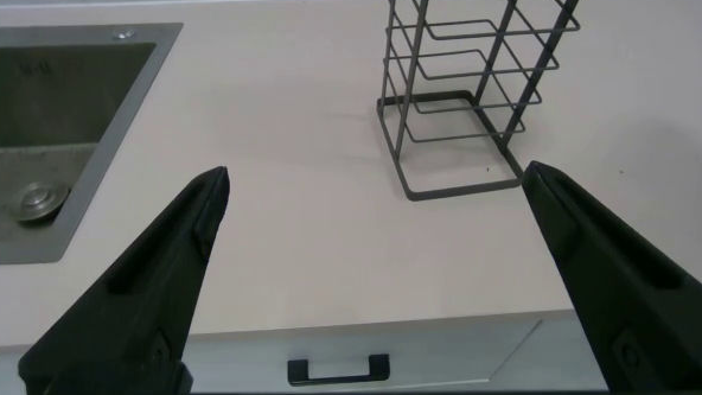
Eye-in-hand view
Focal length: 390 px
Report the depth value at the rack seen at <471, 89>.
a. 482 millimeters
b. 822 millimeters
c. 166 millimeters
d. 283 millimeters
a
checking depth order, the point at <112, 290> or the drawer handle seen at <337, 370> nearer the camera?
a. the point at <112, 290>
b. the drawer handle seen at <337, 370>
a
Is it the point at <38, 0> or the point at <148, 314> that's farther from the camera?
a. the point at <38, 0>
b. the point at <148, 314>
a
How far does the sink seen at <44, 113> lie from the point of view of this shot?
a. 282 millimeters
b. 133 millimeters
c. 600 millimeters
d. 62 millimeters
c
